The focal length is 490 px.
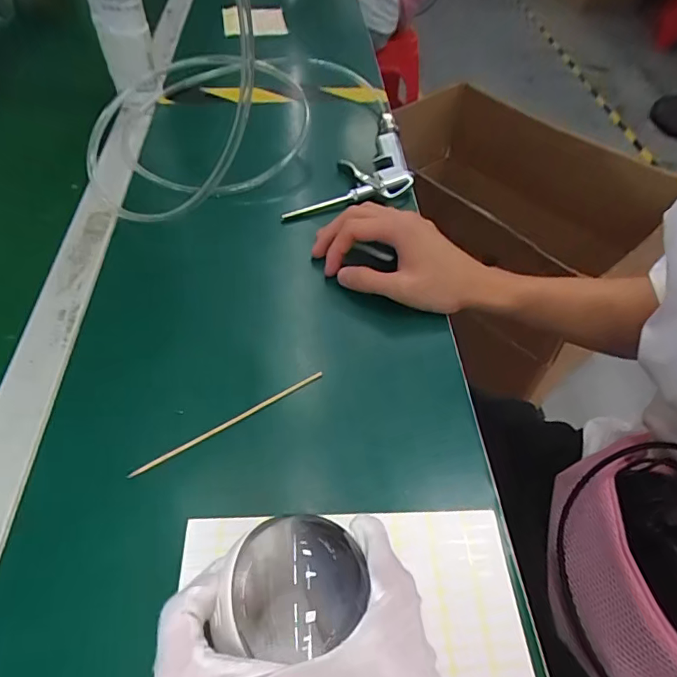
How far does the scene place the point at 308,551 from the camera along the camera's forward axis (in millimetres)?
235

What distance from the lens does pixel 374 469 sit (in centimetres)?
85.0

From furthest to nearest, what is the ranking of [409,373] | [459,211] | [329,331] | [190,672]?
1. [459,211]
2. [409,373]
3. [329,331]
4. [190,672]

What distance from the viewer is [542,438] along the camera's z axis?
588 millimetres

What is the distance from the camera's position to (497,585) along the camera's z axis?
288mm

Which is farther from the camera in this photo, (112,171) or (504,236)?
(504,236)

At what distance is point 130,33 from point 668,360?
69.1 cm

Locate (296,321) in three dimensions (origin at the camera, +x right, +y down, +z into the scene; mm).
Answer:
(-59, -24, 697)

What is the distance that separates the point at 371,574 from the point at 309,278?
0.470 metres

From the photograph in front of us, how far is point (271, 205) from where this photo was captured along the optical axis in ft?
1.791

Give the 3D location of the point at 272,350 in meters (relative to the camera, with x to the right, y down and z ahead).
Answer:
(-0.094, 0.018, 0.707)

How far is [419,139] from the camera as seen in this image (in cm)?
124.7

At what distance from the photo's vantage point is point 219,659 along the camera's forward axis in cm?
19.0

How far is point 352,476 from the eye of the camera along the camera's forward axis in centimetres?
84.6

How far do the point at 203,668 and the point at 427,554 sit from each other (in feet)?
0.487

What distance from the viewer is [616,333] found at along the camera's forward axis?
45.8cm

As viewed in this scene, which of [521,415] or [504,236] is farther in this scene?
[504,236]

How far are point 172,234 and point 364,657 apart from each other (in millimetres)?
436

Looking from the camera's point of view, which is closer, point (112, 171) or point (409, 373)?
point (112, 171)

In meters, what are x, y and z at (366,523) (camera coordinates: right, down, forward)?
(0.014, 0.093, 0.247)

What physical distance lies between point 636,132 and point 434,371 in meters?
2.033

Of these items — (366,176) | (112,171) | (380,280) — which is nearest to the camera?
(380,280)

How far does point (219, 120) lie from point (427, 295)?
50.2cm
